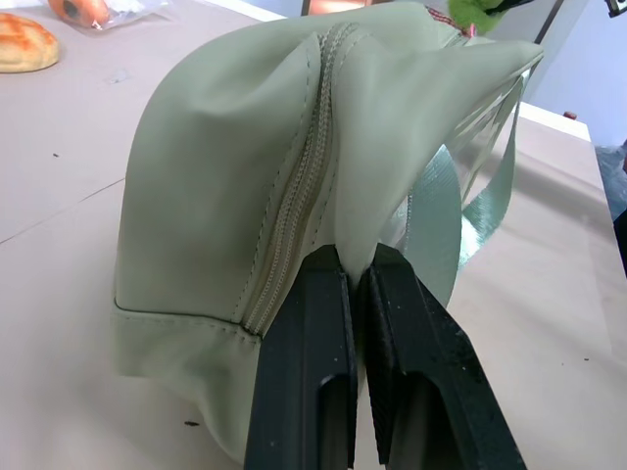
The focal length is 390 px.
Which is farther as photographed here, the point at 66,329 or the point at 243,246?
the point at 66,329

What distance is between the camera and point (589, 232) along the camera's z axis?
1.245ft

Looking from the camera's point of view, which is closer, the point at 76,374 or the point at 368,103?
the point at 368,103

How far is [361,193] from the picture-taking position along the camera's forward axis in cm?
8.4

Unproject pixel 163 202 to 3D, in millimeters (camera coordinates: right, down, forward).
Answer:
(-41, -9, 105)

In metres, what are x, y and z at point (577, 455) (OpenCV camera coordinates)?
(0.136, 0.115, 0.199)

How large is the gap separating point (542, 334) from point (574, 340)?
0.024 metres

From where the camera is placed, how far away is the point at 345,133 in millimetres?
91

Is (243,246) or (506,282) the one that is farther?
(506,282)

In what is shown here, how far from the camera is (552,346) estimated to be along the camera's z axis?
253mm

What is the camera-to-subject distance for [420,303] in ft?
0.224

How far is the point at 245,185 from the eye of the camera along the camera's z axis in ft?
0.343

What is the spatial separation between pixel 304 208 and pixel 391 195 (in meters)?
0.028

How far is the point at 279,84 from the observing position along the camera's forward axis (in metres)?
0.096

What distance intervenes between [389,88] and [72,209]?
0.799 feet

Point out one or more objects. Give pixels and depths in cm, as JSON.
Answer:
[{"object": "zipper", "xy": [303, 166], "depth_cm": 10.1}]

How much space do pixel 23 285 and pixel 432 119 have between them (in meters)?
0.225

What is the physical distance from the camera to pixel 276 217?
0.107 m
